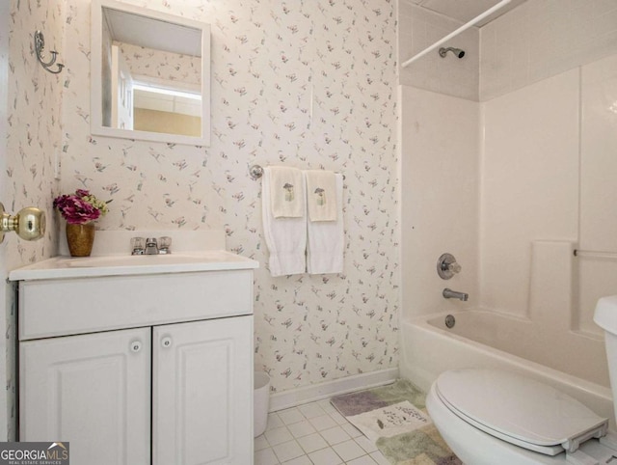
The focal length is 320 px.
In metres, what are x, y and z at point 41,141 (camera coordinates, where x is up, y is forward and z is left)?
(0.31, 1.10, 0.91)

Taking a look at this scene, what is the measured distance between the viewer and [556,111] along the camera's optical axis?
1833mm

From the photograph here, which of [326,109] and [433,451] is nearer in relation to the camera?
[433,451]

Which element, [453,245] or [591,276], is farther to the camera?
[453,245]

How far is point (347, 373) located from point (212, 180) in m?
1.30

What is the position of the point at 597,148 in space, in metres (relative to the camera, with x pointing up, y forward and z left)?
(0.44, 1.66, -1.49)

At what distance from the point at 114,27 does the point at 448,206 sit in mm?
2047

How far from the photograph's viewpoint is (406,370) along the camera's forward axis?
76.2 inches

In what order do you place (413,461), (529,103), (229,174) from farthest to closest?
(529,103), (229,174), (413,461)

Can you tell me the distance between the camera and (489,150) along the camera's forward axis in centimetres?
221

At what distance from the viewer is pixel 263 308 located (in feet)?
5.38

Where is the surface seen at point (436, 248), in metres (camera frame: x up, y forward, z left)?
(-0.10, 2.08, -0.83)

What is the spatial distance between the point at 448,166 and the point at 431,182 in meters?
0.19

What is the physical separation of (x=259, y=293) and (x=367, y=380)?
2.82 ft

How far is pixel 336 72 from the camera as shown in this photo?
1.81m

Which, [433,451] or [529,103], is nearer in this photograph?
[433,451]

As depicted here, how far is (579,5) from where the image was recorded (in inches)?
68.9

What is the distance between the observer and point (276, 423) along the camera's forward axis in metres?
1.55

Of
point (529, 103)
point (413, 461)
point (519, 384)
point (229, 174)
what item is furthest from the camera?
point (529, 103)

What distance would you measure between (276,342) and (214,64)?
1.41 meters

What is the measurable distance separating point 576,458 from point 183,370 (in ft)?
3.54

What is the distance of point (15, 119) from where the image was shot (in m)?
0.88

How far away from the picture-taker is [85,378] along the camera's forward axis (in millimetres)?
902
